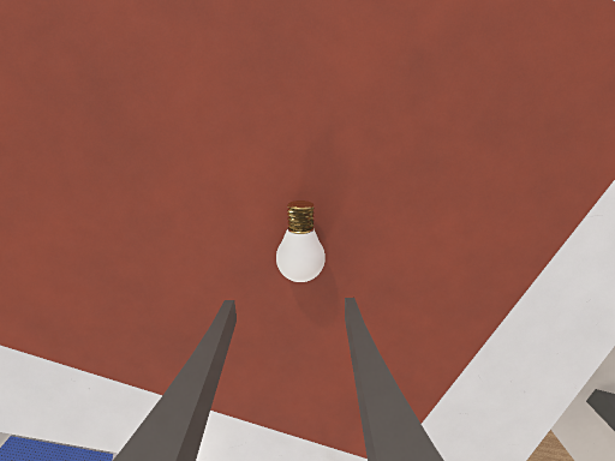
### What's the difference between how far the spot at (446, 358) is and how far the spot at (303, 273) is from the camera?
~6.7cm

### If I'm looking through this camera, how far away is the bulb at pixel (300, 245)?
~20.7cm

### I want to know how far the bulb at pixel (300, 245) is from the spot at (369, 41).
~12.4cm

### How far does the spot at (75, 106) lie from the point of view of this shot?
~20.1cm

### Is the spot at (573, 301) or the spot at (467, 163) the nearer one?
The spot at (467, 163)

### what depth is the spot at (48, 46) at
~19.0cm

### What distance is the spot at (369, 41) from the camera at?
~19.3cm

